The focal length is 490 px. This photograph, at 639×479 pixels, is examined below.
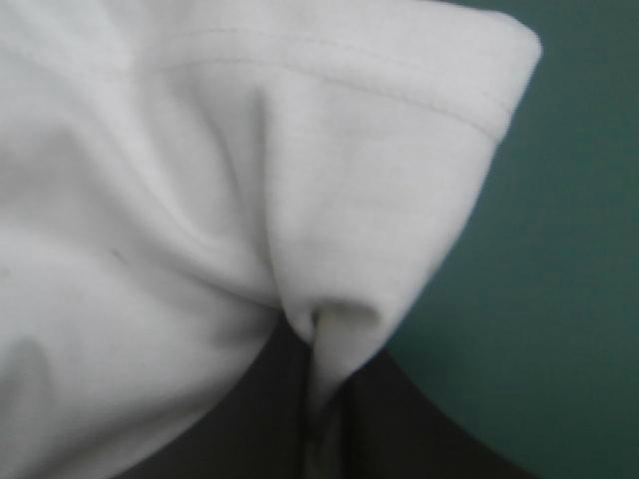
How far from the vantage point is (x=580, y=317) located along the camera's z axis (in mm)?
157

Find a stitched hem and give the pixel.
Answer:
(399, 89)

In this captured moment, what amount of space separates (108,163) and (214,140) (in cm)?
2.7

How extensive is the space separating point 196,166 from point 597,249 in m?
0.126

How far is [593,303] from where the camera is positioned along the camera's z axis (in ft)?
0.518

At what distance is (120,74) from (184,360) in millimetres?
77

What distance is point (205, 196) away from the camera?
12.6cm

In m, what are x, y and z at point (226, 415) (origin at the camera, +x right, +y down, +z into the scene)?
(-0.014, 0.030, 0.075)

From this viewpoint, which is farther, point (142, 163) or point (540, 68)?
point (540, 68)

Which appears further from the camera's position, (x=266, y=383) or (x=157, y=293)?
(x=157, y=293)

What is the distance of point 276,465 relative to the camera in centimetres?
6.1

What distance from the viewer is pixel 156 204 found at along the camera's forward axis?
0.411 ft

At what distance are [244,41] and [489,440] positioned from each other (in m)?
0.137

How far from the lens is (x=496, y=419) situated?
15.5 centimetres

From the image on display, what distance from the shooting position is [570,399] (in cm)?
15.6

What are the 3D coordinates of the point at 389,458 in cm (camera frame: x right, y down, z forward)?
(0.9, 3.1, 6.3)

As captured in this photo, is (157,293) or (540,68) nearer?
(157,293)

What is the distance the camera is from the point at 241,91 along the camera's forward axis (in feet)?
0.409
